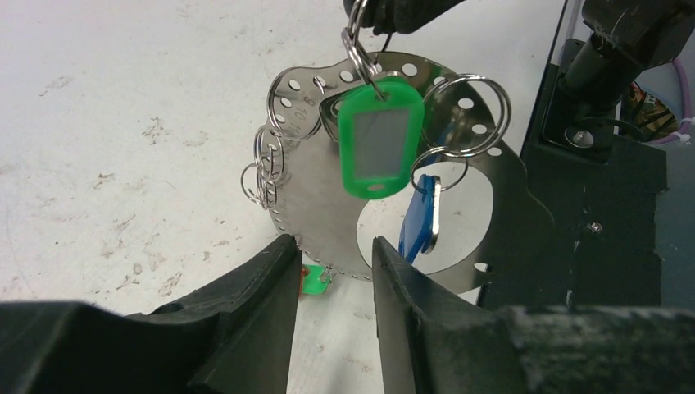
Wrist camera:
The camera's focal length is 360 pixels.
How distant is the green tag near (379, 125) from the gripper fingertips? Give it in inches. Format: JSON
Answer:
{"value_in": 2.4}
